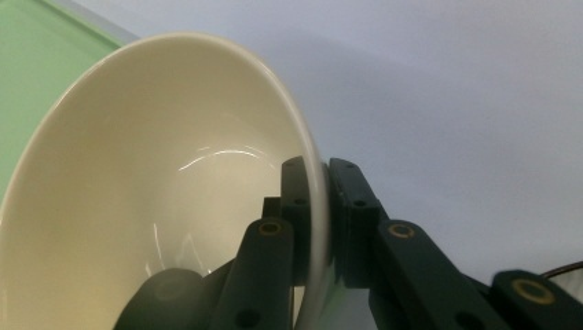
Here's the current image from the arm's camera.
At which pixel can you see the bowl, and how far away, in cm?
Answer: x=157, y=180, 14.4 cm
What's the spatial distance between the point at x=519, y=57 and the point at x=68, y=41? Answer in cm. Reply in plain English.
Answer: The point at x=519, y=57 and the point at x=68, y=41 sit about 27.7 cm from each other.
